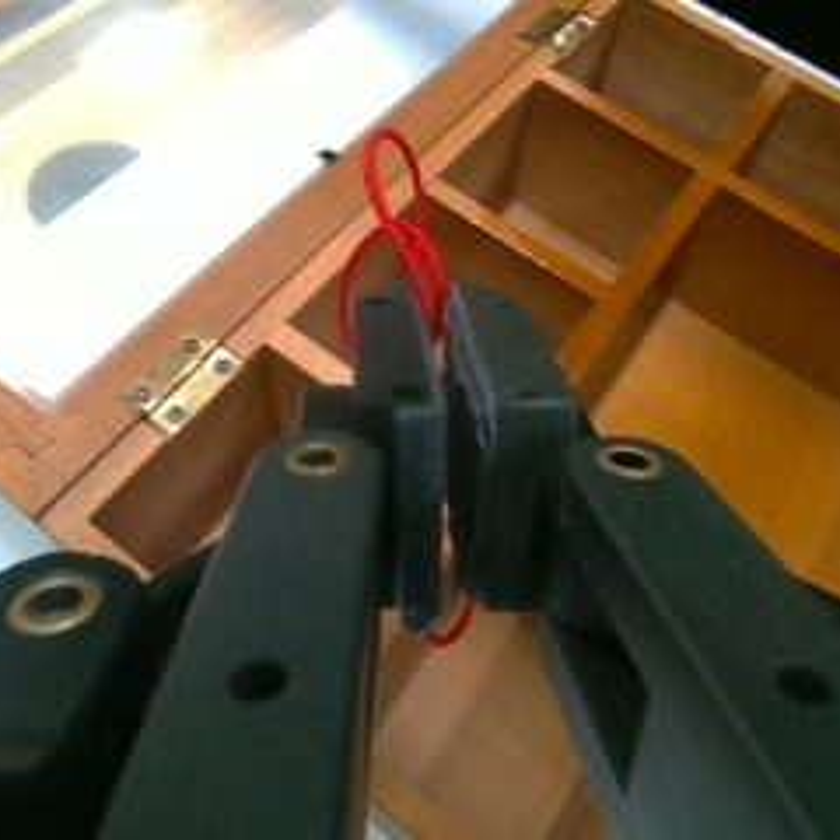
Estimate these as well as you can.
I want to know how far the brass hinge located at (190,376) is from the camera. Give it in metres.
~0.172 metres.
